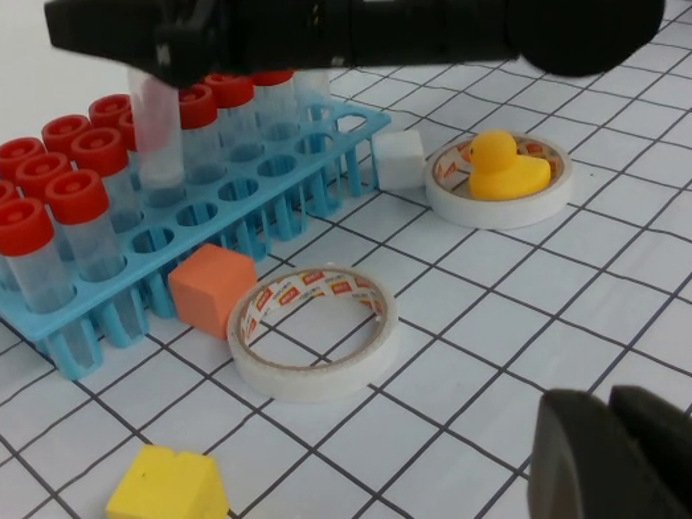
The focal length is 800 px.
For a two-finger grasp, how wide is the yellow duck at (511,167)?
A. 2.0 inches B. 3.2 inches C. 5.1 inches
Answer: A
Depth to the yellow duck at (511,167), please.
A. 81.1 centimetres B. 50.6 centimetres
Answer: B
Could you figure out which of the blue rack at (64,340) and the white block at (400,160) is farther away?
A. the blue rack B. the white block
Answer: B
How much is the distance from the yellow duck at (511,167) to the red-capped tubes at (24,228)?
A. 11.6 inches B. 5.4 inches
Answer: A
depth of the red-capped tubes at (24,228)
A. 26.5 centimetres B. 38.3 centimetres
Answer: B
